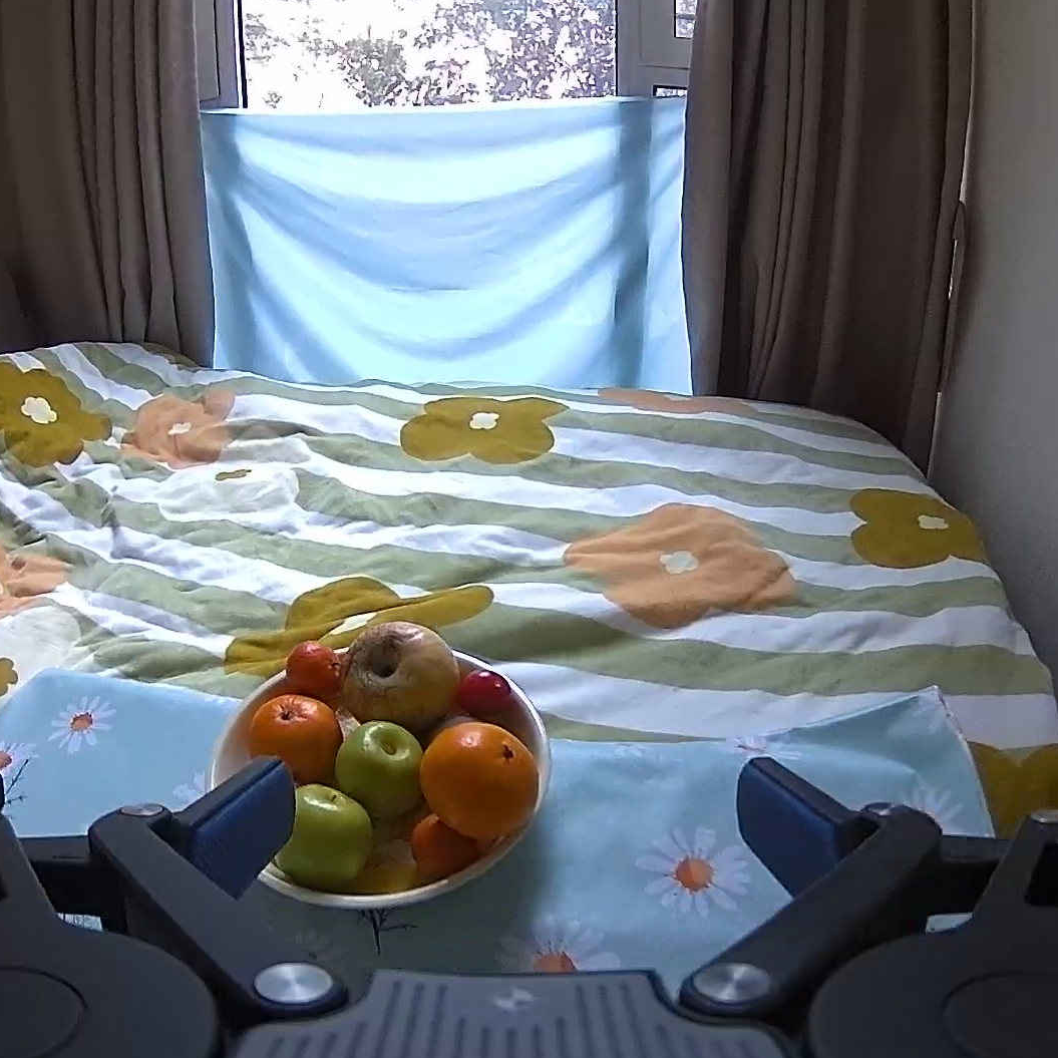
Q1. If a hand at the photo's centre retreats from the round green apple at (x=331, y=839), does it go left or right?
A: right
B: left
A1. A

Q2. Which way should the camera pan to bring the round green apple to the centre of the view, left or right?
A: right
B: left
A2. B

